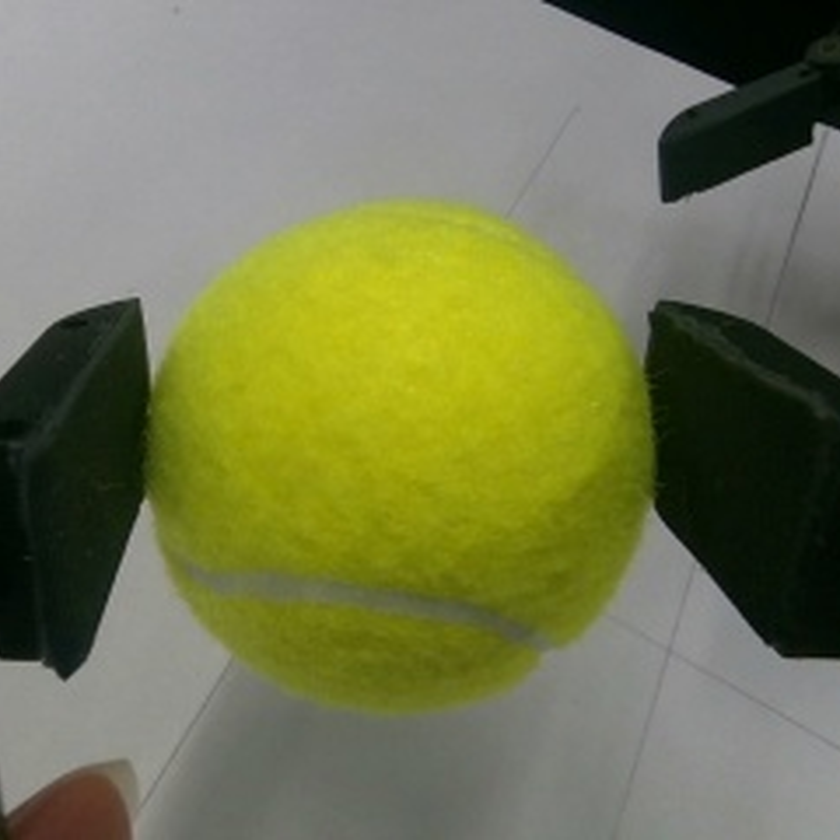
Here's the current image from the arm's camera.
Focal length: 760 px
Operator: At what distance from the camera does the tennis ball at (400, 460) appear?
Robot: The tennis ball at (400, 460) sits about 0.068 m away.
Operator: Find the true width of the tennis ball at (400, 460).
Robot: Approximately 0.055 m.
